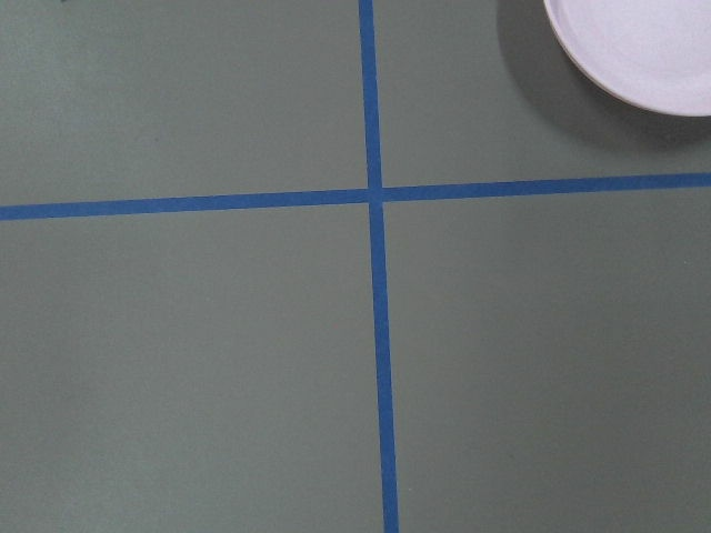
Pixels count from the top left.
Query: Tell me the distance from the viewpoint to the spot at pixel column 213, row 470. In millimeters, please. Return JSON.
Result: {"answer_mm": 353}
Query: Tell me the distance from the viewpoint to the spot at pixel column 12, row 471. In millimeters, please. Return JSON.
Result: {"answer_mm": 353}
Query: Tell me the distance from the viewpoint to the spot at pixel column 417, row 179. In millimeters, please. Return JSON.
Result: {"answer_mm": 361}
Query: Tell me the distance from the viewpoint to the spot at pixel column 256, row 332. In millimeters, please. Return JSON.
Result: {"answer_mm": 356}
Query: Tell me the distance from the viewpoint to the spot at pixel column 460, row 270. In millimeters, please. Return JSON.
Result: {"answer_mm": 358}
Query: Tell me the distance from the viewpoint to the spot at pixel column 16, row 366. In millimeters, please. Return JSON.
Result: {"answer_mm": 355}
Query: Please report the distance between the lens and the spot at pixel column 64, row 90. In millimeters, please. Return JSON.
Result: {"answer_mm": 363}
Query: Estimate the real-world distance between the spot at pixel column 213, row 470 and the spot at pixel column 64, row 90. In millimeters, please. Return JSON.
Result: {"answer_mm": 286}
